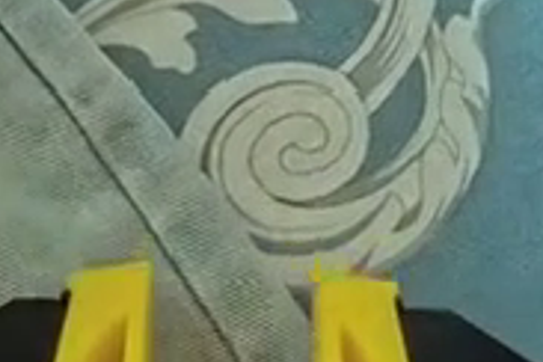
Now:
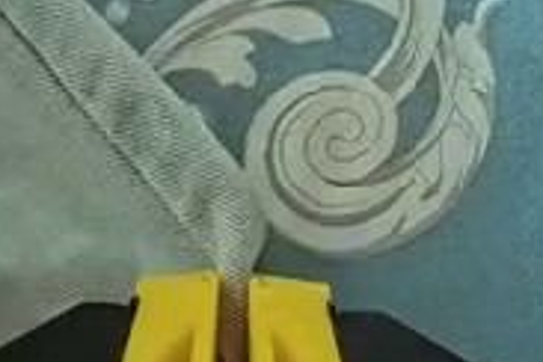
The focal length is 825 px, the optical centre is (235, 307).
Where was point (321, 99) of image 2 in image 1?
[278, 96]
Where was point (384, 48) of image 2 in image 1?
[360, 39]
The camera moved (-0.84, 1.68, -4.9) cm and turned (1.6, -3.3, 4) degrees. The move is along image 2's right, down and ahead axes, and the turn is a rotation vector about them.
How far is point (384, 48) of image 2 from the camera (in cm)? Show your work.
In image 1: (360, 39)
Lens distortion: too large to triangulate
Estimated depth ≈ 26.1 cm
